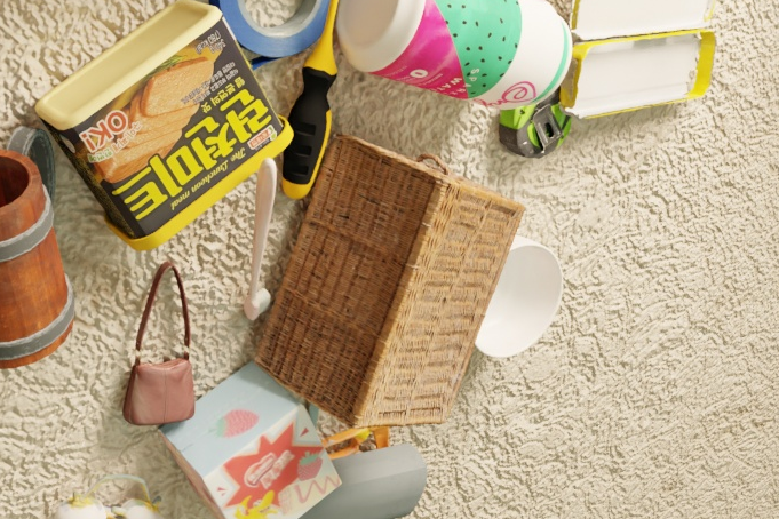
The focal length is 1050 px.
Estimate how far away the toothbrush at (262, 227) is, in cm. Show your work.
Edge pixels: (272, 158), (256, 319)
Physical span across the line of sight ≈ 11.2 cm
Span in pixels = √((272 − 256)² + (319 − 158)²) = 162 px
Depth = focal length × physical span ÷ span in pixels = 1050 × 11.2 ÷ 162 = 72.6 cm
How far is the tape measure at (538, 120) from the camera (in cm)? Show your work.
Edge pixels: (499, 142), (570, 116)
Physical span across the line of sight ≈ 6.1 cm
Span in pixels = √((570 − 499)² + (142 − 116)²) = 76 px
Depth = focal length × physical span ÷ span in pixels = 1050 × 6.1 ÷ 76 = 84.3 cm
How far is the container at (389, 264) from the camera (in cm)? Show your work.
Edge pixels: (432, 156), (337, 418)
Physical span across the line of sight ≈ 20.6 cm
Span in pixels = √((432 − 337)² + (418 − 156)²) = 279 px
Depth = focal length × physical span ÷ span in pixels = 1050 × 20.6 ÷ 279 = 77.5 cm
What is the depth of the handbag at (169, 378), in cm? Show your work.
Edge pixels: (161, 263), (160, 426)
Physical span across the line of sight ≈ 11.7 cm
Span in pixels = √((161 − 160)² + (426 − 263)²) = 163 px
Depth = focal length × physical span ÷ span in pixels = 1050 × 11.7 ÷ 163 = 75.4 cm
